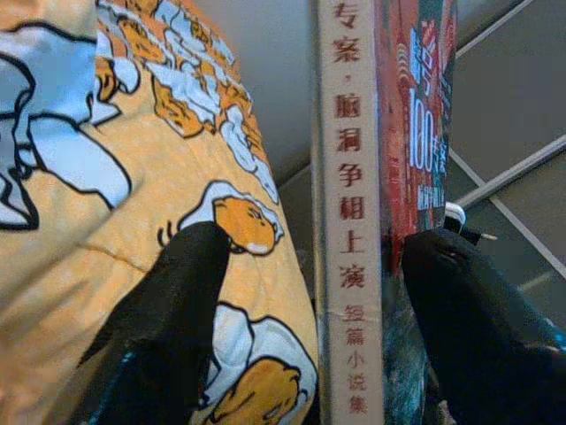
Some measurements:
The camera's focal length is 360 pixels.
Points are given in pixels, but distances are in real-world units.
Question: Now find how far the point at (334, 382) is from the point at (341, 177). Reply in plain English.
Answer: Estimated: 1.7 in.

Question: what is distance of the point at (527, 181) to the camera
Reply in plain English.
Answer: The point at (527, 181) sits about 43.9 in away.

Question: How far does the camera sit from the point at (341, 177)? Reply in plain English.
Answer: I'd estimate 2.9 in.

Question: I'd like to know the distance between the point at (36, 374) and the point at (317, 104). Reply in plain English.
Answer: Approximately 13.2 in.

